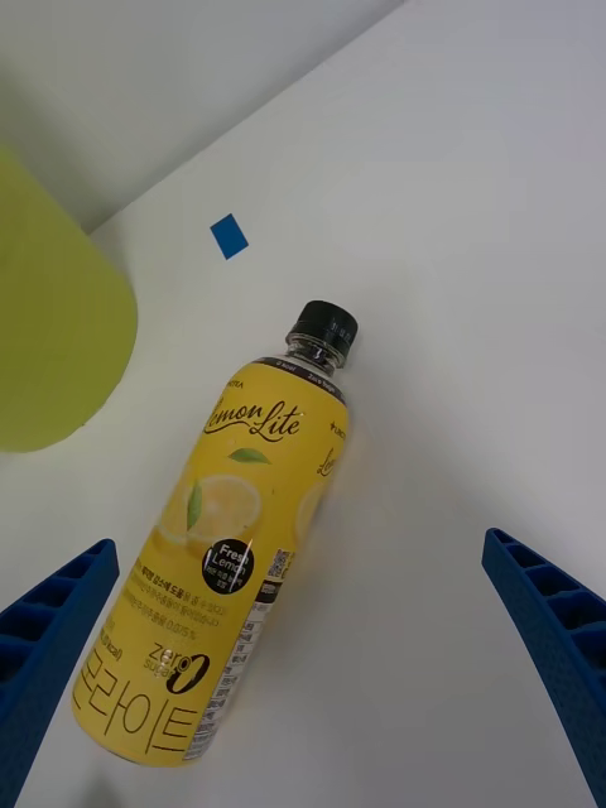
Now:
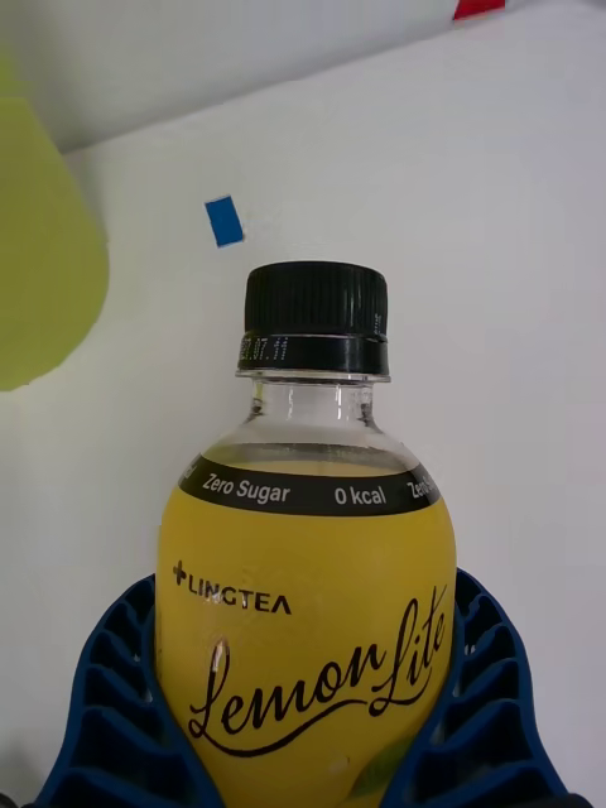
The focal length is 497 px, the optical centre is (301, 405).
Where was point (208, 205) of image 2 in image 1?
[213, 227]
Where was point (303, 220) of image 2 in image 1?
[300, 210]
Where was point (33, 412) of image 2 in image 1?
[87, 450]
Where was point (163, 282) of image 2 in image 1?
[183, 305]
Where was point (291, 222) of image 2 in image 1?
[288, 216]
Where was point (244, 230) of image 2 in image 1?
[247, 238]
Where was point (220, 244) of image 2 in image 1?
[227, 256]
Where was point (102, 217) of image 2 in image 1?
[127, 269]
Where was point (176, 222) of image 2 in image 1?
[187, 252]
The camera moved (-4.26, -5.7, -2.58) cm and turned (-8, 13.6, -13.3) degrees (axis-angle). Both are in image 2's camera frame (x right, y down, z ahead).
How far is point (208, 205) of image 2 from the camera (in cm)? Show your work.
Same point in image 1: (213, 227)
Lens distortion: small
With the camera's turn undone = (213, 227) rotated by (8, -13.6, 13.3) degrees = (133, 96)
Disparity in y = 96 − 205 = -109 px
Pixels from centre = 96 − 405 = -309 px
Depth = (focal length × move down − pixels from centre × move ahead) ÷ disparity = (497 × (-5.7) − (-309) × (-2.58)) ÷ (-109) = (-2832.9 − 797.22) ÷ (-109) = -3630.12 ÷ (-109) = 33.3 cm
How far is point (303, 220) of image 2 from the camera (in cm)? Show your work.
Same point in image 1: (300, 210)
Lens distortion: small
With the camera's turn undone = (300, 210) rotated by (8, -13.6, 13.3) degrees = (235, 112)
Disparity in y = 112 − 220 = -108 px
Pixels from centre = 112 − 405 = -293 px
Depth = (focal length × move down − pixels from centre × move ahead) ÷ disparity = (497 × (-5.7) − (-293) × (-2.58)) ÷ (-108) = (-2832.9 − 755.94) ÷ (-108) = -3588.84 ÷ (-108) = 33.2 cm
